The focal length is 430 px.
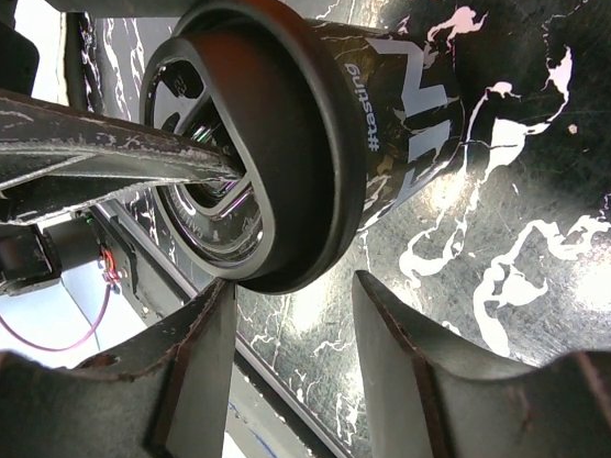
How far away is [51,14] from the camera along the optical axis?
42.1 cm

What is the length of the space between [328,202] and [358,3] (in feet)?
0.412

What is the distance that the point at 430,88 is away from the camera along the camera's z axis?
14.6 centimetres

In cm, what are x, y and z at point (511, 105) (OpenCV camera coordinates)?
(7.6, -4.6, 15.8)

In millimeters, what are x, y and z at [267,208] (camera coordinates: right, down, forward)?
(-9, -5, 100)

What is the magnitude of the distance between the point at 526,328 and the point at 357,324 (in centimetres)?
9.3

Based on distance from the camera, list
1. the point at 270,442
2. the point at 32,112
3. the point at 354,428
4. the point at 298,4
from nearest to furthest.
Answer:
1. the point at 32,112
2. the point at 298,4
3. the point at 354,428
4. the point at 270,442

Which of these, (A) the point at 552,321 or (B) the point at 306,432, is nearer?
(A) the point at 552,321

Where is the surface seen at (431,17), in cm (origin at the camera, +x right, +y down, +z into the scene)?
(5.0, -8.4, 16.8)

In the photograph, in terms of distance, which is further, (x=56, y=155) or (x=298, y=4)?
(x=298, y=4)

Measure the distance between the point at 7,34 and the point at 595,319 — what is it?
8.87 inches

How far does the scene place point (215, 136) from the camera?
0.388 feet

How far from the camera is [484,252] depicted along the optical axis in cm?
18.6

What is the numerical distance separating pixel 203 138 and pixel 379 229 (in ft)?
0.414

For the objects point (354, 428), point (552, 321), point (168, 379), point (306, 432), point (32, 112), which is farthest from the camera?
point (306, 432)

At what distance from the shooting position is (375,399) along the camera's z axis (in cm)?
10.4

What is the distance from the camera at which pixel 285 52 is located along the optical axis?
0.342 ft

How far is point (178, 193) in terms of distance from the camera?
137 millimetres

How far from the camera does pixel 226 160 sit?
112 millimetres

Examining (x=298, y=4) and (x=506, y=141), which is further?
(x=298, y=4)

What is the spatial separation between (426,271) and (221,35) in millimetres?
150

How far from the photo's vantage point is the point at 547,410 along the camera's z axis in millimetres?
38

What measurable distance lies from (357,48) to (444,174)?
8.3 centimetres
